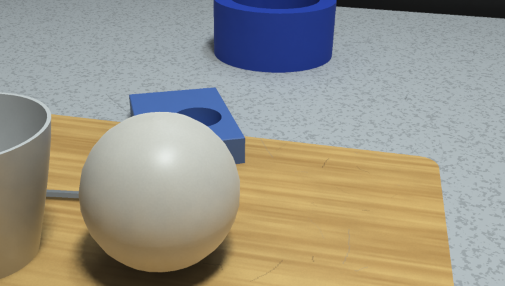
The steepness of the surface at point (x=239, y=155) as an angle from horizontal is 90 degrees.
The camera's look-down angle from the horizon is 27 degrees.
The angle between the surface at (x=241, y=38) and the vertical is 0 degrees.
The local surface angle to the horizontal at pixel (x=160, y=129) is 11 degrees.
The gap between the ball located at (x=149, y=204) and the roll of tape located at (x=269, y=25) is 21.0cm.
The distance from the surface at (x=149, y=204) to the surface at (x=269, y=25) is 27.3cm.
